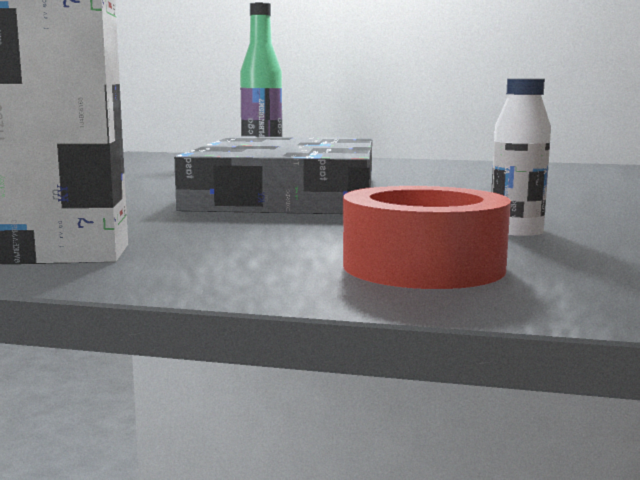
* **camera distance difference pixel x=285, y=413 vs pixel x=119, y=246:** 83.2 centimeters
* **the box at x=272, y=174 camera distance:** 69.2 centimeters
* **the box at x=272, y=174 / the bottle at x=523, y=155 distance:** 23.4 centimeters
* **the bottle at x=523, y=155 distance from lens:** 58.9 centimeters
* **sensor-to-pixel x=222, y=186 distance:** 69.9 centimeters
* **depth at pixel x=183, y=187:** 70.2 centimeters
